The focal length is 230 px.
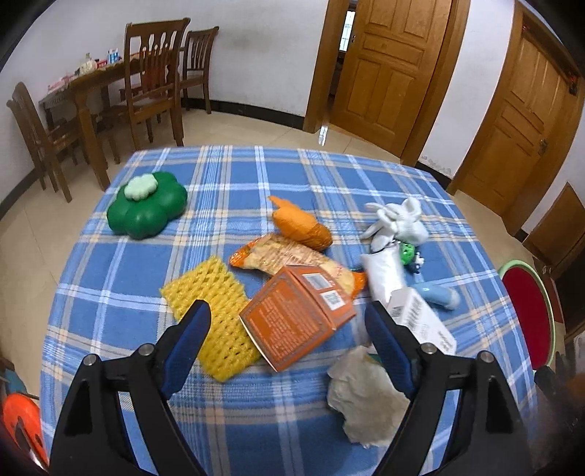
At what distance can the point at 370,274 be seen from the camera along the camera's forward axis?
0.175m

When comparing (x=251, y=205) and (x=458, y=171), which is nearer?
(x=251, y=205)

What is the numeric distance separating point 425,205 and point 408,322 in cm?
24.8

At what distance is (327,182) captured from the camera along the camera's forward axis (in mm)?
289

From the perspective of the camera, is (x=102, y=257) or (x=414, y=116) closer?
(x=102, y=257)

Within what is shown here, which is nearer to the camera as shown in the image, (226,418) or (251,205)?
(226,418)

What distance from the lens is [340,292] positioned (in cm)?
13.2

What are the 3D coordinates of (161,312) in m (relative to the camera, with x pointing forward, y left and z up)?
(0.150, 0.101, -0.055)

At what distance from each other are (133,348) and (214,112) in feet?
7.546

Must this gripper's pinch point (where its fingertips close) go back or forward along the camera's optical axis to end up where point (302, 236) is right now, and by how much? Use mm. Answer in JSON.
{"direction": "forward", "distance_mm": 52}

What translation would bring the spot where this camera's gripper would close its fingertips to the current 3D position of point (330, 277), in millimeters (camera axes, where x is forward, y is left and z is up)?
(9, -26, 12)

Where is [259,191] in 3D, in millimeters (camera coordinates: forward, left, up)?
(257, 36, 59)

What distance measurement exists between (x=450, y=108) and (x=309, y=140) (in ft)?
3.789

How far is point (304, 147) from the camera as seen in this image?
1.549 meters

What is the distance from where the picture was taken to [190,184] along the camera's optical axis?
0.253 meters

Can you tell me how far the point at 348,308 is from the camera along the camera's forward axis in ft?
0.409

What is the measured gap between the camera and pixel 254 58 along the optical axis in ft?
4.595

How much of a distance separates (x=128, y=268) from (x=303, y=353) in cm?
17.0

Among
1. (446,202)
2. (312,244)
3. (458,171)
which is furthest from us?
(458,171)

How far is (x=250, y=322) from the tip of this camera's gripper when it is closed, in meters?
0.027

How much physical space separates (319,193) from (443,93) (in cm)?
163.8

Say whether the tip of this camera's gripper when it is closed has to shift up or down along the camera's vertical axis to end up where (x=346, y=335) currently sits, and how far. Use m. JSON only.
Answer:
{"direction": "down", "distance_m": 0.038}

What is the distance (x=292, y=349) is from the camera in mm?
110

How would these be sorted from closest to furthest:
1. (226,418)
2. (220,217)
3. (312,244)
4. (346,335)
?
(226,418)
(346,335)
(312,244)
(220,217)

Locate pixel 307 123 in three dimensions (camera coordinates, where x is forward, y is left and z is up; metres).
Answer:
(1.704, -0.146, 0.990)

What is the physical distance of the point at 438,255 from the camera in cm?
23.1
